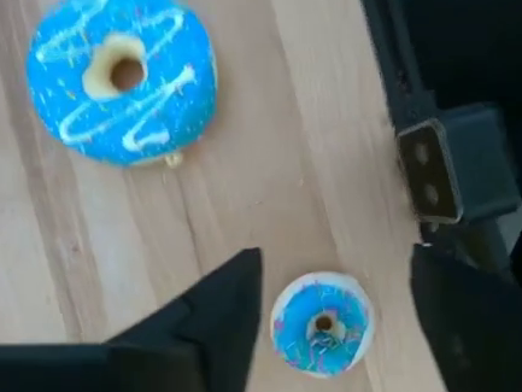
The axial distance from the jaws to the tiny blue donut at (x=322, y=323) is 46mm.
The axial distance from the jaws to the larger blue donut at (x=121, y=73) is 77mm.
The side offset from the fingertips to the larger blue donut at (x=121, y=73) works out to 86mm left.
In the wrist camera image, the vertical offset of the tiny blue donut at (x=322, y=323) from the gripper's pointing line is 61mm down.
Viewed through the wrist-mounted camera, the larger blue donut at (x=121, y=73) is displaced vertically from the gripper's boresight by 45mm up.
